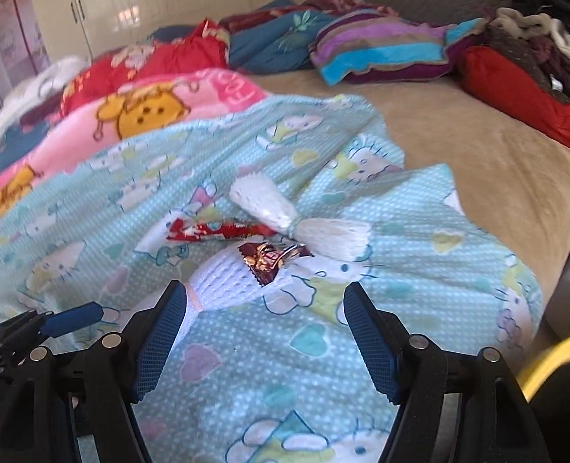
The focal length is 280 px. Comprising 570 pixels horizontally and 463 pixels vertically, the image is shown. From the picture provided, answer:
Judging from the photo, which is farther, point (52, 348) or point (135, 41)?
point (135, 41)

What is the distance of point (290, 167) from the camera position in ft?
1.111

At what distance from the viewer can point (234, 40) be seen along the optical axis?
2.051 ft

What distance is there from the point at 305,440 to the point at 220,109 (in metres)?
0.521

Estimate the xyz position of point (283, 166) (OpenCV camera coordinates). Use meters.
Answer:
(-0.002, -0.082, 0.338)

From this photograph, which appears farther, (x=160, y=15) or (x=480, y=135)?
(x=160, y=15)

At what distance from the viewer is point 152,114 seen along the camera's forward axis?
45.5 cm

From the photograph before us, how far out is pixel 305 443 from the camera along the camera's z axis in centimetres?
14.2

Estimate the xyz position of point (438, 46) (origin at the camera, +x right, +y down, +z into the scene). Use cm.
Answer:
(42.6, -48.3, 52.3)

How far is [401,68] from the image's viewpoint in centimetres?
52.7

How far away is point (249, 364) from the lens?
0.185 metres

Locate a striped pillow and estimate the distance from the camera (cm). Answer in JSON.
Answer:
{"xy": [384, 51], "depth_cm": 50.7}

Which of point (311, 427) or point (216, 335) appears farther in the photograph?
point (216, 335)

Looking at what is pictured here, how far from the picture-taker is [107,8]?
1382 mm

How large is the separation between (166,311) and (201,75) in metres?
0.525

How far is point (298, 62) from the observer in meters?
0.695

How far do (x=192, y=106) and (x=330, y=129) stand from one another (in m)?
0.280

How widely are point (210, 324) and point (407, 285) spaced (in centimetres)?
16.7
